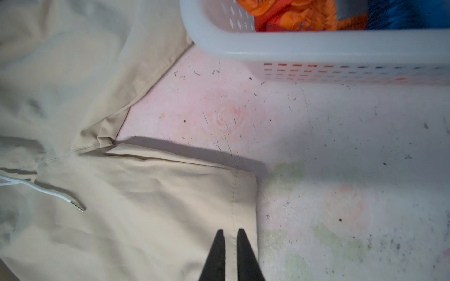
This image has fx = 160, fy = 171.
(1) Is the white basket seen at <316, 44> closer to the image's right edge than to its left edge?
A. yes
B. no
Solution: A
(2) If the white basket seen at <316, 44> were nudged away from the picture's centre line, which way would it travel, left or right?
A. right
B. left
Solution: A
